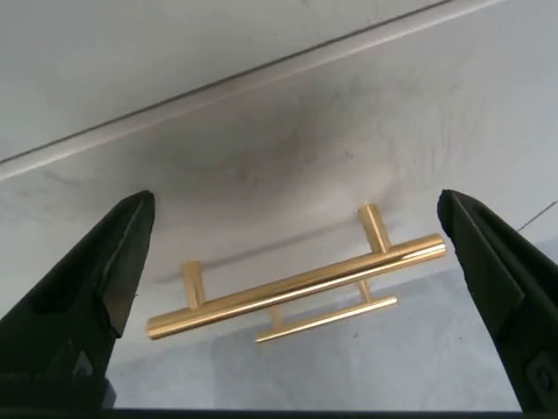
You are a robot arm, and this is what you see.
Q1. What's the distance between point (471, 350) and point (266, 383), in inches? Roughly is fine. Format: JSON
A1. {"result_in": 13}

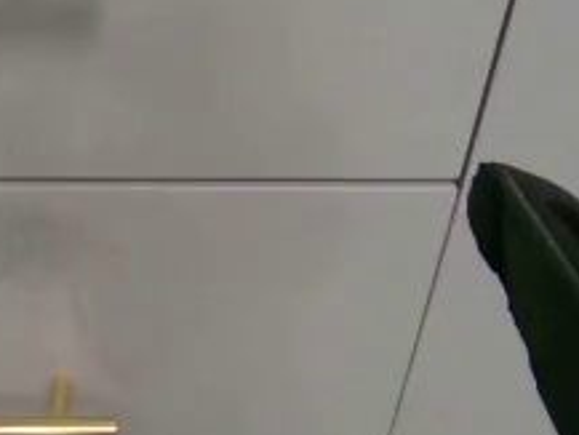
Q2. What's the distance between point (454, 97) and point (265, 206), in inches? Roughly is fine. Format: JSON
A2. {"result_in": 3}

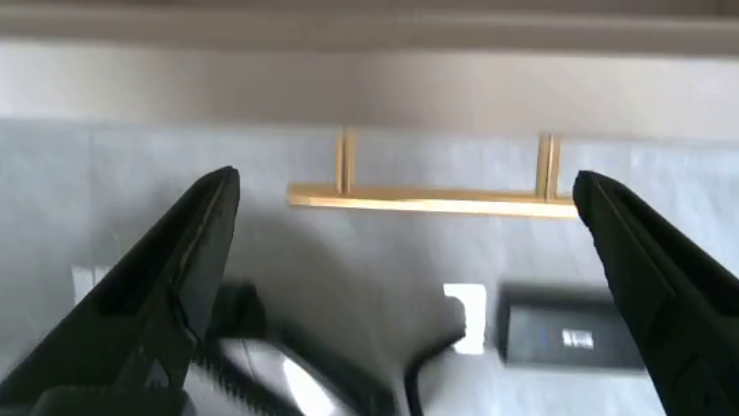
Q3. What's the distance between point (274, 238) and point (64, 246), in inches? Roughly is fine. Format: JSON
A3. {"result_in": 14}

